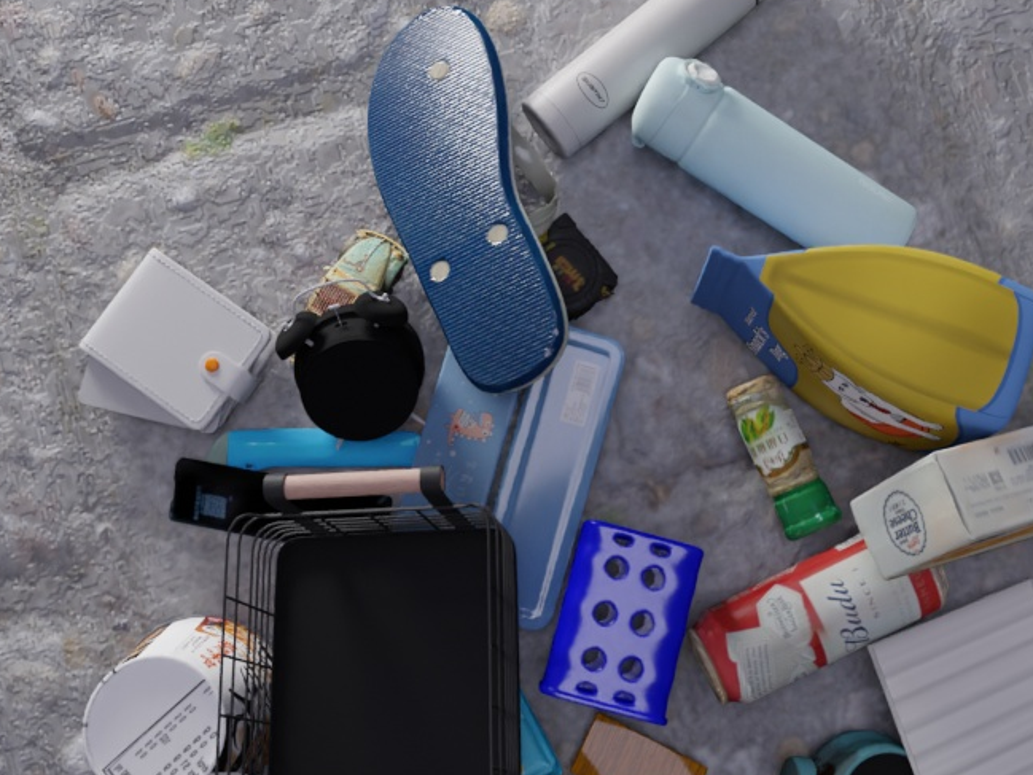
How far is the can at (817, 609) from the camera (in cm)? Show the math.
Edges: (710, 680), (938, 569)
Physical span parallel to the image plane ≈ 16.9 cm
Span in the image = √((938 - 710)² + (680 - 569)²) = 254 px
Focal length ≈ 1460 px
Distance from the camera = focal length · physical span / span in the image = 1460 · 16.9 / 254 = 97.1 cm
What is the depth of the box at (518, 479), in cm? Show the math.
Edges: (606, 337), (525, 629)
Physical span parallel to the image plane ≈ 20.6 cm
Span in the image = √((606 - 525)² + (629 - 337)²) = 303 px
Distance from the camera = focal length · physical span / span in the image = 1460 · 20.6 / 303 = 99.3 cm
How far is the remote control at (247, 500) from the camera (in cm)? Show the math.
Edges: (173, 468), (392, 504)
Physical span parallel to the image plane ≈ 15.1 cm
Span in the image = √((392 - 173)² + (504 - 468)²) = 222 px
Distance from the camera = focal length · physical span / span in the image = 1460 · 15.1 / 222 = 99.3 cm
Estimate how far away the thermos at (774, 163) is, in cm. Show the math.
Edges: (646, 82), (907, 244)
Physical span parallel to the image plane ≈ 21.3 cm
Span in the image = √((907 - 646)² + (244 - 82)²) = 307 px
Distance from the camera = focal length · physical span / span in the image = 1460 · 21.3 / 307 = 101.3 cm
